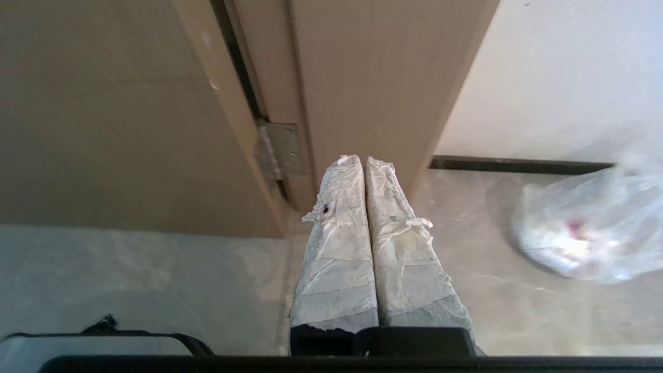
How far does the spot at (103, 166) lie from the point of view of this shot, in cm?
49 centimetres

how far away is the spot at (247, 84) from the camera in this shot
I need it in cm.
41 centimetres

What depth would a depth sensor at the camera report for the spot at (23, 18), in cm?
27 centimetres

Along the viewing direction, how far away is the spot at (405, 156), in cm?
51 centimetres

What's farther from the viewpoint: the spot at (68, 313) or the spot at (210, 129)?
The spot at (68, 313)

What's the distance from my viewpoint to the spot at (495, 242), in cm?
73 centimetres

